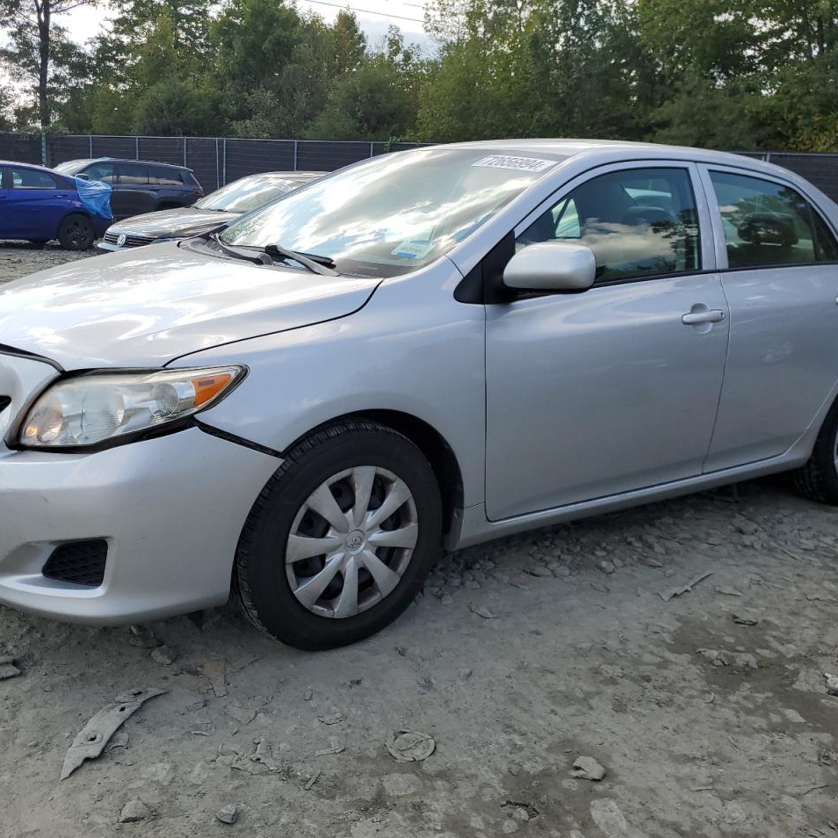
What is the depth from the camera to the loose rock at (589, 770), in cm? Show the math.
Opposite edges: (571, 772), (606, 771)
True span across the line of sight ~ 9.4 cm
Apparent span = sqrt((606 - 571)**2 + (772 - 771)**2) = 35 px
Focal length ~ 980 px
Depth = focal length * true span / apparent span = 980 * 9.4 / 35 = 263.2 cm
